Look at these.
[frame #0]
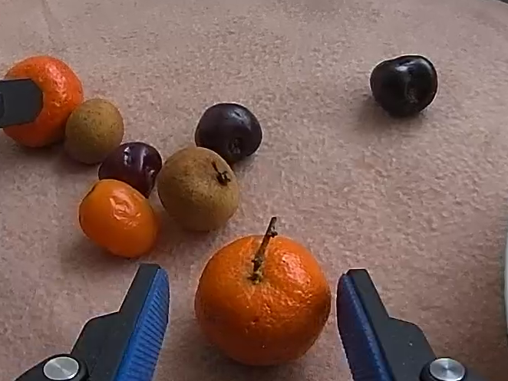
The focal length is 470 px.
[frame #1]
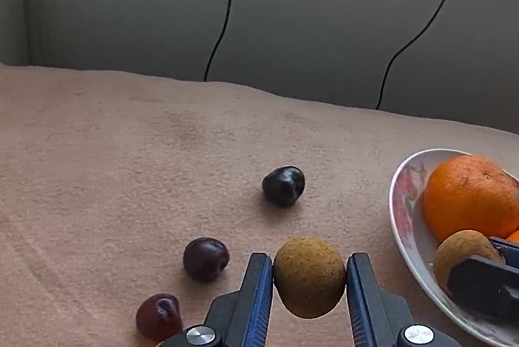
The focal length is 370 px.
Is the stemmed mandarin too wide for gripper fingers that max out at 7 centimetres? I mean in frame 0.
no
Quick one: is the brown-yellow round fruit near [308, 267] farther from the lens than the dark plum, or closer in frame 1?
closer
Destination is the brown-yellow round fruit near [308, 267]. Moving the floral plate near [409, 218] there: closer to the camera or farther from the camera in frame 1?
closer
